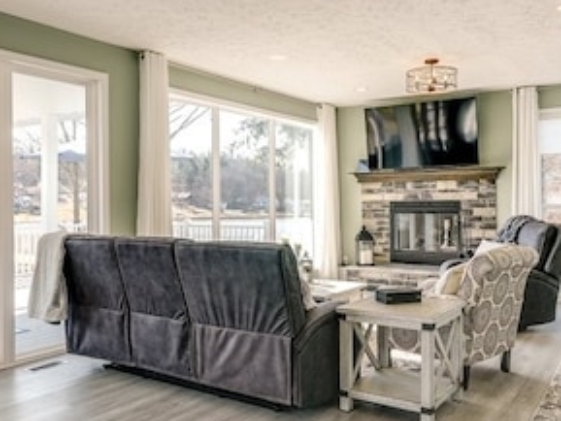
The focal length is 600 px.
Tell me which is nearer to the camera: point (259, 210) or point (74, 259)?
point (74, 259)

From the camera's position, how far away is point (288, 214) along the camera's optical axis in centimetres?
814

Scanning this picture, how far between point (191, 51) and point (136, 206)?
4.93ft

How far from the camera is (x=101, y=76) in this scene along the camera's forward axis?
5072 millimetres

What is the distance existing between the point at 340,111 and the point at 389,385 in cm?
577

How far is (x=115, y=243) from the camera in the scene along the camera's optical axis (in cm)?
391

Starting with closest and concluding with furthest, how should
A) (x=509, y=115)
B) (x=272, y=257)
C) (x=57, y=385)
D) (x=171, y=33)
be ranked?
(x=272, y=257), (x=57, y=385), (x=171, y=33), (x=509, y=115)

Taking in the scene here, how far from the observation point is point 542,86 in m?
7.12

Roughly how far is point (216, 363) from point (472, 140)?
505 centimetres

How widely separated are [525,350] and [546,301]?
0.85 m

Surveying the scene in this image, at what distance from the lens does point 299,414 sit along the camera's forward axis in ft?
11.1

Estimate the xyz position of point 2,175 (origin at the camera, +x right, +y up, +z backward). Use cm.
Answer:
(-203, 26, -429)

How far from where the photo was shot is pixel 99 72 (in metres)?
5.06

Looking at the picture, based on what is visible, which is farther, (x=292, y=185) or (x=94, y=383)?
(x=292, y=185)

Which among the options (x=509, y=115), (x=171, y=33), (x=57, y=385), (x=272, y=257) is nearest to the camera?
(x=272, y=257)

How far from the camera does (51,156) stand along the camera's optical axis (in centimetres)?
474

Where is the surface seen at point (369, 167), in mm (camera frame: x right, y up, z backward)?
(1224, 591, -8307)

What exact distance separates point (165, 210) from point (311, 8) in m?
2.24

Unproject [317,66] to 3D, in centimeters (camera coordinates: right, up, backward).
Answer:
(37, 146, -610)

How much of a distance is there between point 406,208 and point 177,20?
182 inches

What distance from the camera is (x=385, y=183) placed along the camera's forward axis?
827 cm

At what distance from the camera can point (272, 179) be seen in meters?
7.67

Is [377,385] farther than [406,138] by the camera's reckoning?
No
